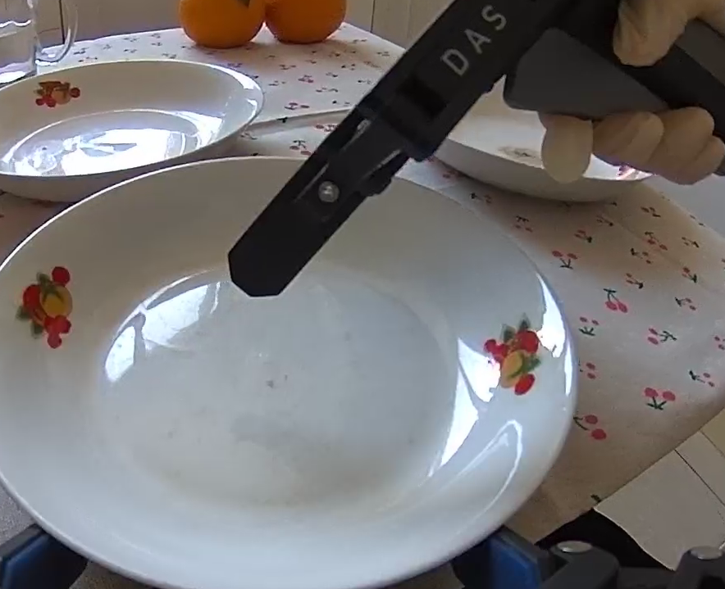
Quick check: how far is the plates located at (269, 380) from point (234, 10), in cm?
About 43.3 cm
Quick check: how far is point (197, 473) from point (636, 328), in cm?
About 20.7 cm
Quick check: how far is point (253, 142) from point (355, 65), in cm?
About 20.6 cm
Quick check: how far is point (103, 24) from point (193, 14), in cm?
About 77.4 cm
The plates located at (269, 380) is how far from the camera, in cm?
About 18.4 cm
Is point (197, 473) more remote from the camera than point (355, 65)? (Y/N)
N
